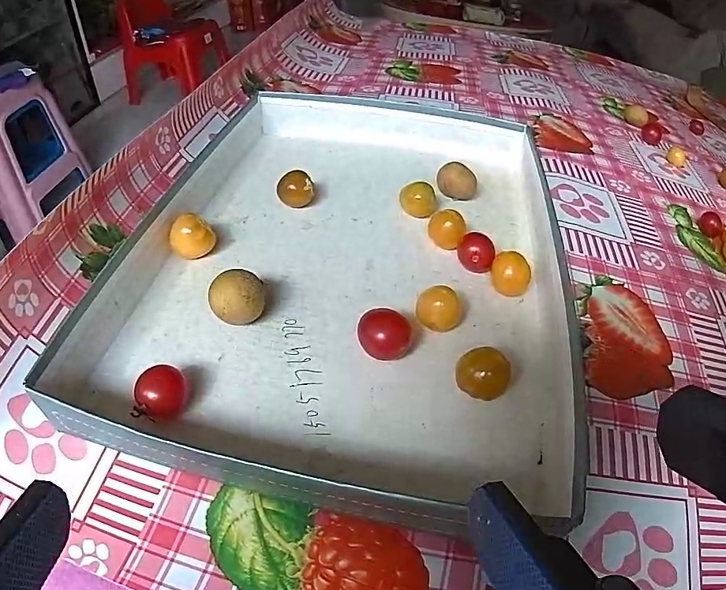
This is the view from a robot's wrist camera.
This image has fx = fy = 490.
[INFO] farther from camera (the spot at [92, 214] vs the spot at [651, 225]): The spot at [651, 225]
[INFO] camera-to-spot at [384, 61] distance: 0.540 m
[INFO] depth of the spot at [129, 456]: 0.173 m
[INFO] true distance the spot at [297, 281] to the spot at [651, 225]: 0.266 m
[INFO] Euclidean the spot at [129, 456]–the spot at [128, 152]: 0.179 m
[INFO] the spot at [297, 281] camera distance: 0.245 m
